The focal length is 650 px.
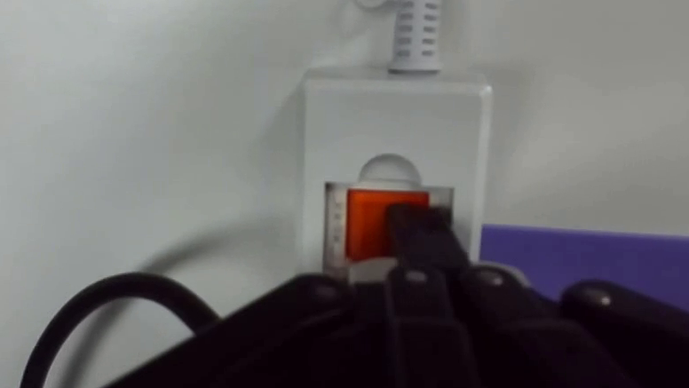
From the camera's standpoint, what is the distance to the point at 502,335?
4.31 inches

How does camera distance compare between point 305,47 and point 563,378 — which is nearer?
point 563,378

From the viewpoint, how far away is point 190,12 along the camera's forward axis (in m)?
0.19

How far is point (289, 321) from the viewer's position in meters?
0.11

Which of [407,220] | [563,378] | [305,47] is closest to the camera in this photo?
[563,378]

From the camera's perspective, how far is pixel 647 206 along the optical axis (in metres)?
0.21

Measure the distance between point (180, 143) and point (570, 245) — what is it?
0.13 metres

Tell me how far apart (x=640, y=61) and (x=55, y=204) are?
0.617 ft

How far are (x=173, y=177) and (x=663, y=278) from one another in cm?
15.8

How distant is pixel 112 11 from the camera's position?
194 millimetres

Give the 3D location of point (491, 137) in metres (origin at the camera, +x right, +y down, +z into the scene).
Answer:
(0.045, -0.017, 0.202)

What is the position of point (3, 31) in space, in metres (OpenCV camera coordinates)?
(-0.107, -0.051, 0.197)

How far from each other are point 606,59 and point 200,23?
0.397 feet

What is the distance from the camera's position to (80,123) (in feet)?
0.67

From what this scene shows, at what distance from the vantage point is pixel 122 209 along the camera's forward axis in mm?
212

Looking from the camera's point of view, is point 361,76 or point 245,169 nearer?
point 361,76

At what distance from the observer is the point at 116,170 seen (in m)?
0.21

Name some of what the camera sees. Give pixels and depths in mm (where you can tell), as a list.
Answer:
- switch [367,223]: 169 mm
- white adapter [399,120]: 160 mm
- black cable [39,379]
